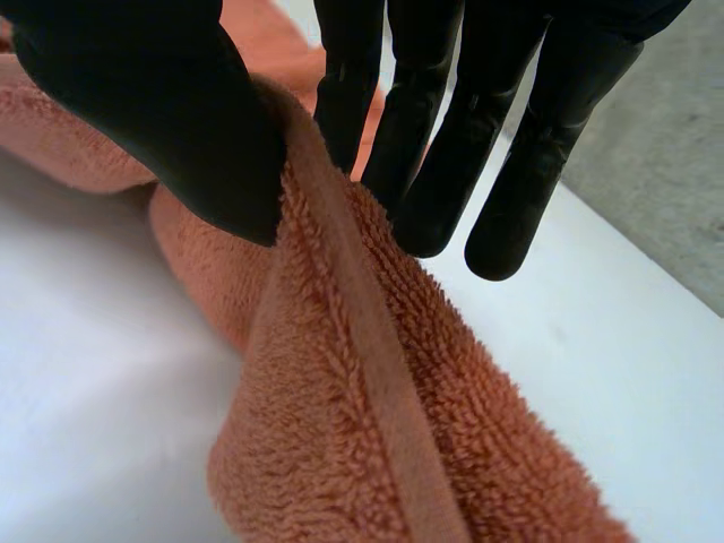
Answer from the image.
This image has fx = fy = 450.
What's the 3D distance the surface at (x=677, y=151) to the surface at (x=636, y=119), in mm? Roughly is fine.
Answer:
About 63 mm
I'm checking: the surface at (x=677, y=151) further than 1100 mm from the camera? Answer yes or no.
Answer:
No
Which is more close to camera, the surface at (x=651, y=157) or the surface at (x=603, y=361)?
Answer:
The surface at (x=603, y=361)
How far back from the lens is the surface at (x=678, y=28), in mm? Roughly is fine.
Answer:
About 522 mm
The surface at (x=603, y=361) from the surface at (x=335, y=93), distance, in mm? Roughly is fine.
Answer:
About 304 mm
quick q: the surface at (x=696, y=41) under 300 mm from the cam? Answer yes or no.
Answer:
No
